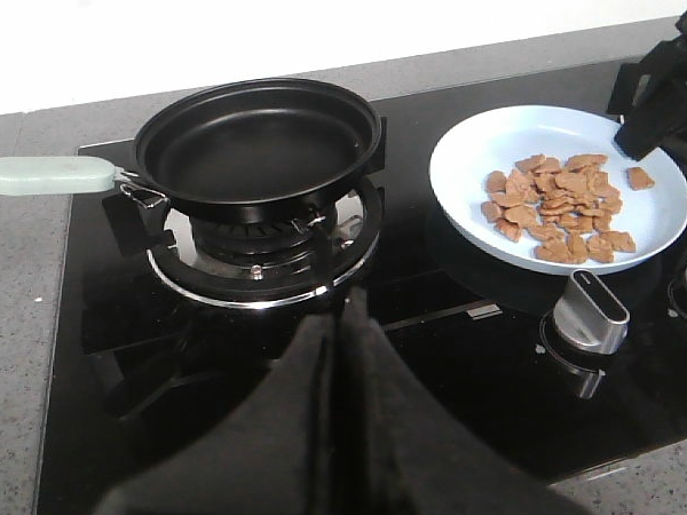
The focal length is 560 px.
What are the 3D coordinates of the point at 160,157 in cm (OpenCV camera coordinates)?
(-12.5, -6.9, 38.2)

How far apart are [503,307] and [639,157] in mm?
152

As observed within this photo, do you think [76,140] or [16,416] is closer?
[16,416]

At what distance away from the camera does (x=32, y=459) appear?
0.307 m

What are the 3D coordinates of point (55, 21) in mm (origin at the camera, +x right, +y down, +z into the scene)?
(-281, -231, 543)

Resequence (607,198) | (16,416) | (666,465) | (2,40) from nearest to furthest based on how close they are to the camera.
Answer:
(666,465)
(16,416)
(607,198)
(2,40)

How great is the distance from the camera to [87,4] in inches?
21.32

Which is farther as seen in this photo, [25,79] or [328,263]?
[25,79]

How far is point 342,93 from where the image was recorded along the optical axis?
412 millimetres

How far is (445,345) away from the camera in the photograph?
0.351 m

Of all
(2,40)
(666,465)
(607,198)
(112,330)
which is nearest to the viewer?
(666,465)

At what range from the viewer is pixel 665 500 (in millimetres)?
282

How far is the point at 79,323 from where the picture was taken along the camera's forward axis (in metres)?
0.373

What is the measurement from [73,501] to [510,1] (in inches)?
26.37

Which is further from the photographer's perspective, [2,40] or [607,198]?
[2,40]

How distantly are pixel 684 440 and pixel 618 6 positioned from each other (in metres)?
0.625

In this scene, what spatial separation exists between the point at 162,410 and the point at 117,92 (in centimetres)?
41.5

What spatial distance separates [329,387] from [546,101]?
0.566m

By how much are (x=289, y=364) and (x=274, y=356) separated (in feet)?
0.834

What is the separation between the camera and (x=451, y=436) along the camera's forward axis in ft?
0.247

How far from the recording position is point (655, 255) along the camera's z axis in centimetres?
40.4

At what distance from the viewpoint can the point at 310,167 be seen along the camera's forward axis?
0.380 m

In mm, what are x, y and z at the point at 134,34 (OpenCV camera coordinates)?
(-215, -229, 572)
